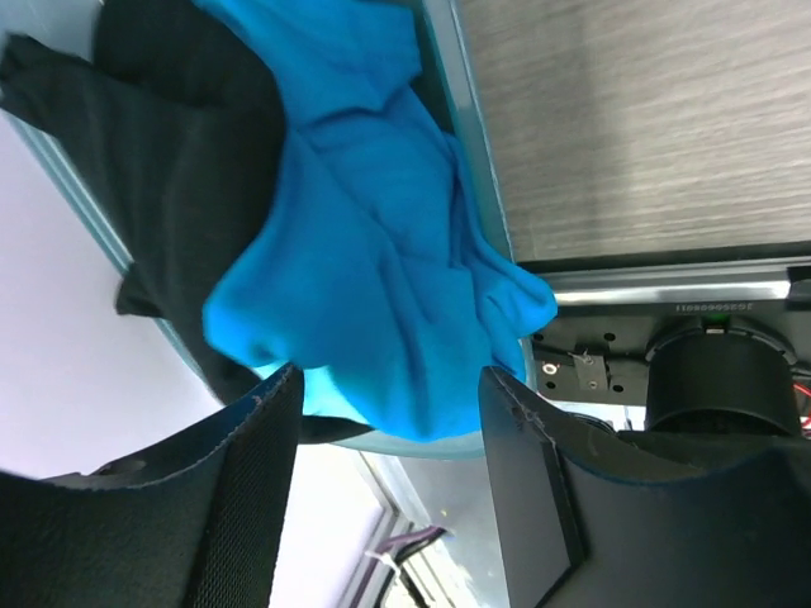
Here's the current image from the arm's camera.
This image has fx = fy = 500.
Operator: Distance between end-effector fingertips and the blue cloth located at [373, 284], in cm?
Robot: 3.0 cm
